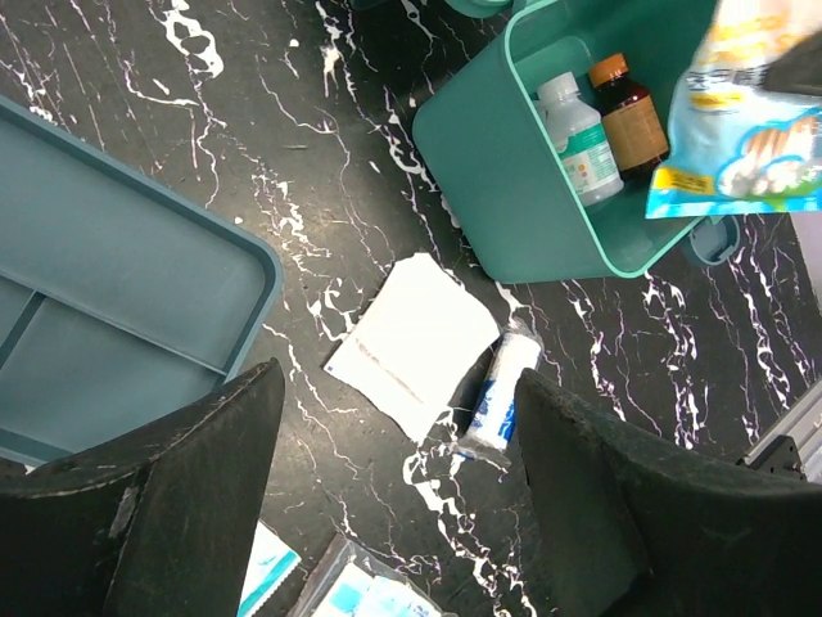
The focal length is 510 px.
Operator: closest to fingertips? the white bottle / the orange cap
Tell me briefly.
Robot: The white bottle is the closer one.
